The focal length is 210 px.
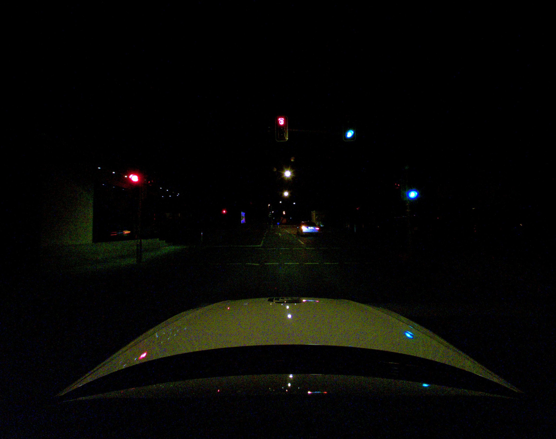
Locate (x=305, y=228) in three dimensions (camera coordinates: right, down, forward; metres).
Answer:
(2.20, 0.96, 19.04)

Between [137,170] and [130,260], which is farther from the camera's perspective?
[137,170]

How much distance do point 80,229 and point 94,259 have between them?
3.85ft

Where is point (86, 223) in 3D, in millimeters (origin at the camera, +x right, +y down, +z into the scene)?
(-6653, 180, 7094)

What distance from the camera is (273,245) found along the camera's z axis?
42.0 ft

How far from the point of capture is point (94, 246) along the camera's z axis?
739 cm

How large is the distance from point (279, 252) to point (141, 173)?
7.18 m

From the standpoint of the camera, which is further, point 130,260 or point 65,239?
point 130,260

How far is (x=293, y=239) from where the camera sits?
1664 centimetres

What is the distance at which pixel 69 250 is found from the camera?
21.4 feet

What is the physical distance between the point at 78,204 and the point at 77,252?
1546 mm

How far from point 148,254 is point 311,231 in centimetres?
1294

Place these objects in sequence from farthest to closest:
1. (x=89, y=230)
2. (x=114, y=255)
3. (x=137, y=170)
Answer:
(x=137, y=170) → (x=114, y=255) → (x=89, y=230)

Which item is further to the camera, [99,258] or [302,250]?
[302,250]

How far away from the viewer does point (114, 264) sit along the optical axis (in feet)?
23.0

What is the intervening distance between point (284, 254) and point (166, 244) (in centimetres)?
707

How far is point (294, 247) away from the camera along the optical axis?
38.7 feet

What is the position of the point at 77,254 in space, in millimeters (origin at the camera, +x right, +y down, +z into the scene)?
(-6679, 1173, 6807)

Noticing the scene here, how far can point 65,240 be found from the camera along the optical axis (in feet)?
21.1

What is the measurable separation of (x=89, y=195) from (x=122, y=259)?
2521 millimetres

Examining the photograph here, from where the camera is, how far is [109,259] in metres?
7.98

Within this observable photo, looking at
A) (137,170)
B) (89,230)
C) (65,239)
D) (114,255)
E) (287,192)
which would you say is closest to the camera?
(65,239)

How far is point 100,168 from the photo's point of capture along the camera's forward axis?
661 cm
